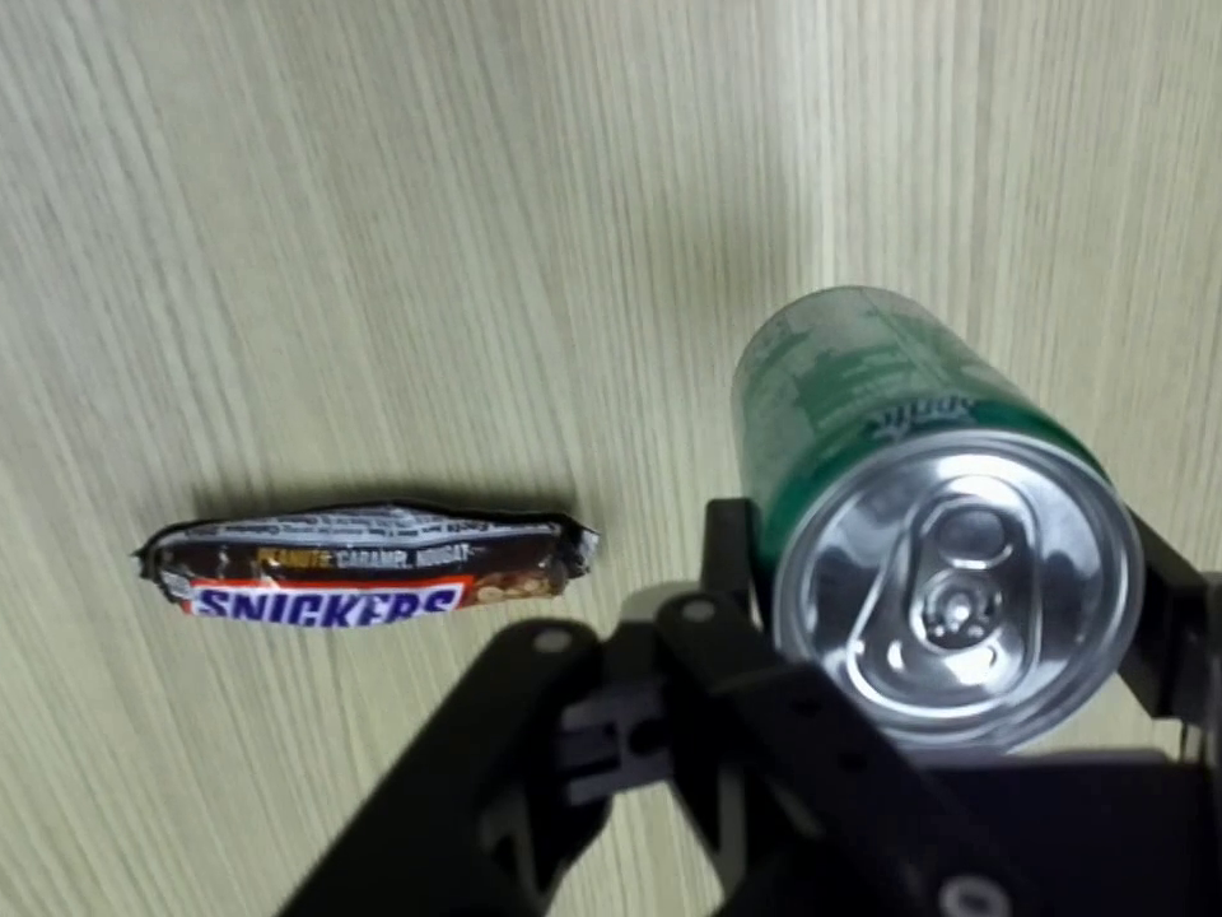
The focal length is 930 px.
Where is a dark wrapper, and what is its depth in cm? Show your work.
Location: (367, 568)
Edges: (364, 505), (372, 626)
Size in pixels = √((372 − 364)² + (626 − 505)²) = 121 px
Actual size ≈ 3.7 cm
Distance = focal length × actual size / size in pixels = 930 × 3.7 / 121 = 28.4 cm
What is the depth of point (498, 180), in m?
0.26
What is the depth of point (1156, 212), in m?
0.29
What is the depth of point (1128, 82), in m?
0.28
